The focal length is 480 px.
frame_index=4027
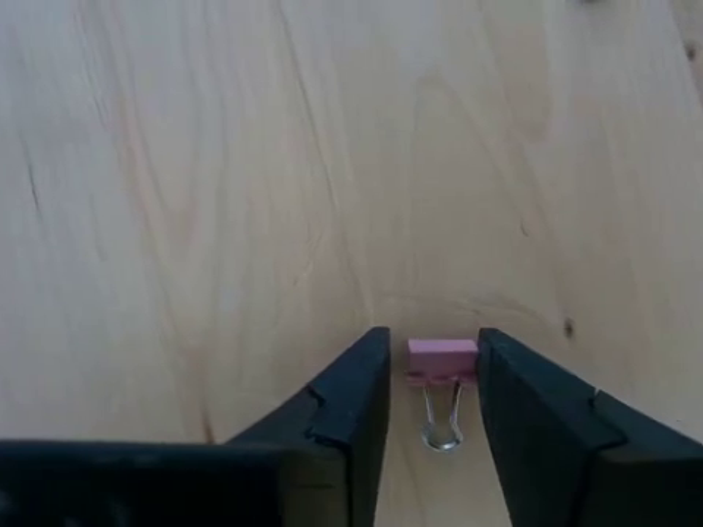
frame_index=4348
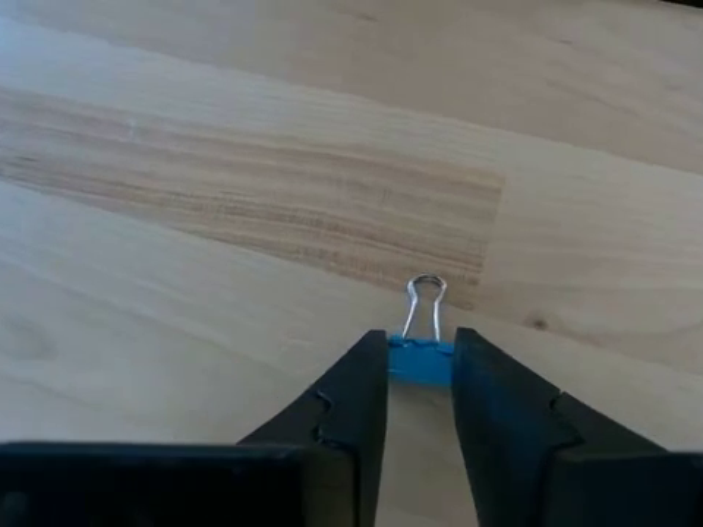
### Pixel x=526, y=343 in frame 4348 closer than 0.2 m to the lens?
yes

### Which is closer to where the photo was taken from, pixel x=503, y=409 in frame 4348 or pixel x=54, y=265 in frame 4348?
Of pixel x=503, y=409 in frame 4348 and pixel x=54, y=265 in frame 4348, the lower depth value goes to pixel x=503, y=409 in frame 4348.

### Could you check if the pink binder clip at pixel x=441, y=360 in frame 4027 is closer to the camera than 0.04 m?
no

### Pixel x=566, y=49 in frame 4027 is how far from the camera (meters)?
Pixel x=566, y=49 in frame 4027 appears at a camera distance of 0.108 m.

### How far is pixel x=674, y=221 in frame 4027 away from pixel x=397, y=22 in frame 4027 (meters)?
From pixel x=674, y=221 in frame 4027 to pixel x=397, y=22 in frame 4027 it is 0.078 m.

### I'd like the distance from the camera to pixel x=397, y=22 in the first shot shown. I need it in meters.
The estimated depth of pixel x=397, y=22 in the first shot shown from the camera is 0.108 m.

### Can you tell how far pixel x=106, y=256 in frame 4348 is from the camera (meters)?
The camera is separated from pixel x=106, y=256 in frame 4348 by 0.116 m.

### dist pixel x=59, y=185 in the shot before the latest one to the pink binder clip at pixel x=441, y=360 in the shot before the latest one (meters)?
The distance of pixel x=59, y=185 in the shot before the latest one from the pink binder clip at pixel x=441, y=360 in the shot before the latest one is about 0.090 m.

